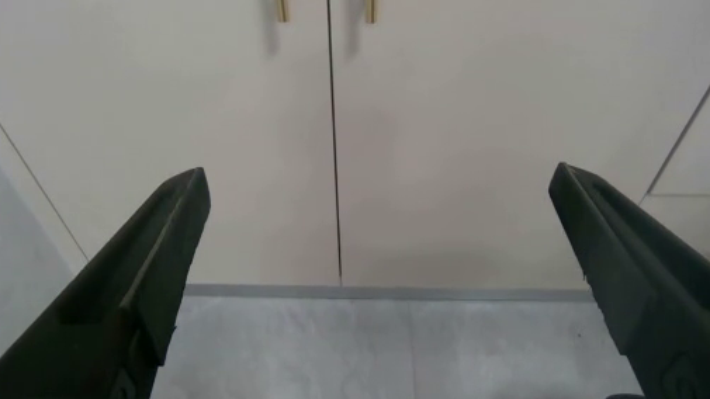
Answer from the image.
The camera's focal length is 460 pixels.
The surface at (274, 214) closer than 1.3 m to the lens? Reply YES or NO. YES
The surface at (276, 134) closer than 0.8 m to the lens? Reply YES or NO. YES
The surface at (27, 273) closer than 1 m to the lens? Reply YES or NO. YES
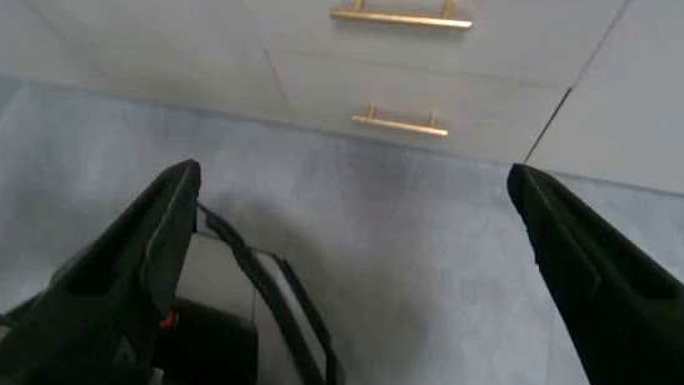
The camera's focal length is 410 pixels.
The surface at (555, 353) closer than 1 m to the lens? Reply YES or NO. YES
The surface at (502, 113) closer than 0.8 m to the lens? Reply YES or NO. YES
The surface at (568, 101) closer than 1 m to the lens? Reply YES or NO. YES
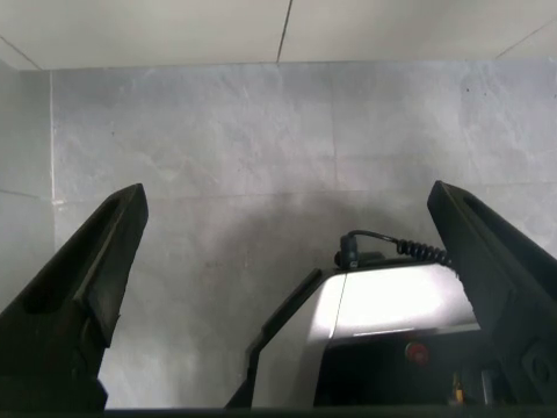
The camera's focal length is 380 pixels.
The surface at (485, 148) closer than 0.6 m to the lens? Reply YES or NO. NO
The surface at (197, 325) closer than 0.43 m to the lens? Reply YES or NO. NO
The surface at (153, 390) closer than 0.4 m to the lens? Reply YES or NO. NO
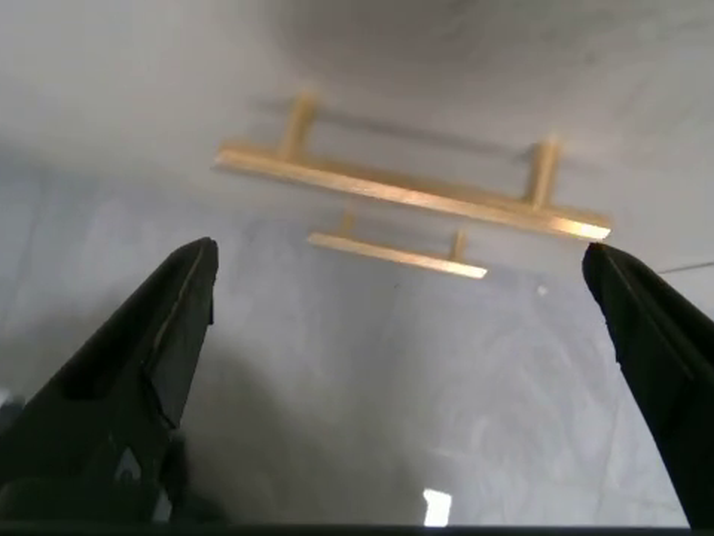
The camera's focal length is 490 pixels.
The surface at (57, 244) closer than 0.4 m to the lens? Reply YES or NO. NO
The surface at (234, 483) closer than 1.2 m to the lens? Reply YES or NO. YES
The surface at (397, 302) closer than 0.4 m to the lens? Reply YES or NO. NO
